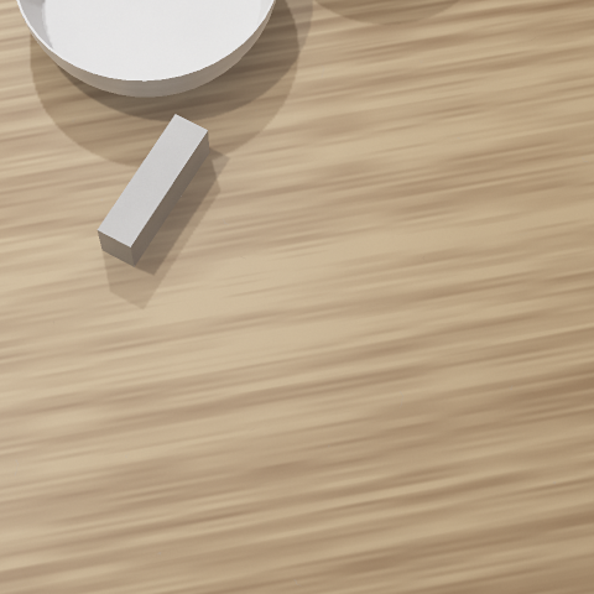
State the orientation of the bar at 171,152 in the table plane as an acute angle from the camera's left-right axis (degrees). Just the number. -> 61
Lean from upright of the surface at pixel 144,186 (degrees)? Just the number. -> 90
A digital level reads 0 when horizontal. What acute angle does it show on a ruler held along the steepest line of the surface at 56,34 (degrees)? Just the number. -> 0
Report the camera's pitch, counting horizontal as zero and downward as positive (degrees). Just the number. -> 67
